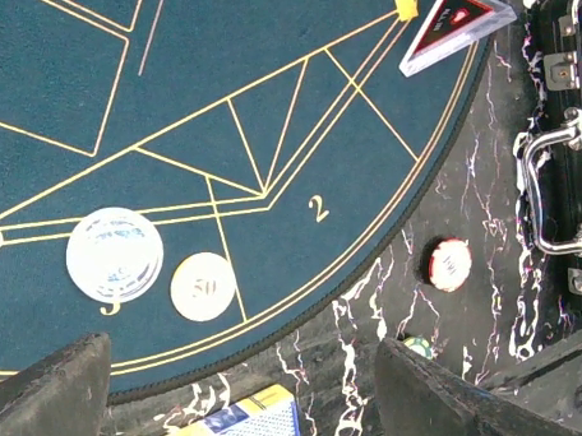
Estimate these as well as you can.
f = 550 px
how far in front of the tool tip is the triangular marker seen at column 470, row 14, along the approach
26.6 cm ahead.
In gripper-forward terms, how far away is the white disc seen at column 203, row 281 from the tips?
Roughly 12.2 cm.
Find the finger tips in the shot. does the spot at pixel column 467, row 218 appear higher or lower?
The spot at pixel column 467, row 218 is higher in the shot.
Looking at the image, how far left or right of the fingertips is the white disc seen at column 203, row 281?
Probably 2.3 cm left.
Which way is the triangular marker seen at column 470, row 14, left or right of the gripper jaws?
Right, as far as I can tell.
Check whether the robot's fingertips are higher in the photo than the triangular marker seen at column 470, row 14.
No.
